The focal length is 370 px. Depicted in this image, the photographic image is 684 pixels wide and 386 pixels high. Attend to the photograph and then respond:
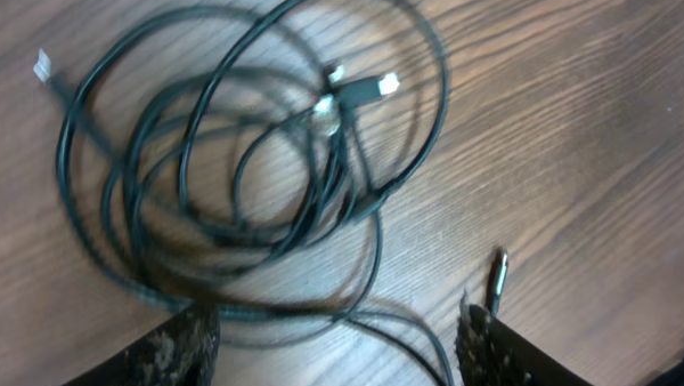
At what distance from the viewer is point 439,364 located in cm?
26.4

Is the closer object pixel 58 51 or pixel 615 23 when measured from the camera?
pixel 58 51

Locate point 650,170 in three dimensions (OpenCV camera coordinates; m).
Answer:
(0.230, -0.017, 0.272)

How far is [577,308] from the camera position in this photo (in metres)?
0.28

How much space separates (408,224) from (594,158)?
0.475 ft

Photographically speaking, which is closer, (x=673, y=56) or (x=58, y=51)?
(x=58, y=51)

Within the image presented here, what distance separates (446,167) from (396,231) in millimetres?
51

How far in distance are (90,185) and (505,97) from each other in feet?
0.78

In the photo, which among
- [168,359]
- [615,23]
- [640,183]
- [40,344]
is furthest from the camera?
[640,183]

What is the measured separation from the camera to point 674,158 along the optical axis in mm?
276

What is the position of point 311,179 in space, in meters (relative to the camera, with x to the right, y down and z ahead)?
(-0.017, -0.007, 0.211)

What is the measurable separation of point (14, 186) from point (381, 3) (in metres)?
0.20

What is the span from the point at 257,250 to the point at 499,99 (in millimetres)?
173

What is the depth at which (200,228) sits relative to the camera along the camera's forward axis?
0.661ft

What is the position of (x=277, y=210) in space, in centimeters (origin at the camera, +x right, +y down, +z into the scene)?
(-3.6, 1.0, 21.0)

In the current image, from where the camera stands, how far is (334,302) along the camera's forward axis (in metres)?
0.23

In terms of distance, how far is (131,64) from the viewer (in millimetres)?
176

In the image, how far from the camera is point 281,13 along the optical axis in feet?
0.61

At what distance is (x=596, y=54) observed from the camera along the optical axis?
0.24 metres

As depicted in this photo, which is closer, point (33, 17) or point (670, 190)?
point (33, 17)

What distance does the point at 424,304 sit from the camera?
9.81 inches

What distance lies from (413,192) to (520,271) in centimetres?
10.7

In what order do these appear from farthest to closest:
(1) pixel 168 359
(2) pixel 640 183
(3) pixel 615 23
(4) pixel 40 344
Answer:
(2) pixel 640 183, (3) pixel 615 23, (4) pixel 40 344, (1) pixel 168 359
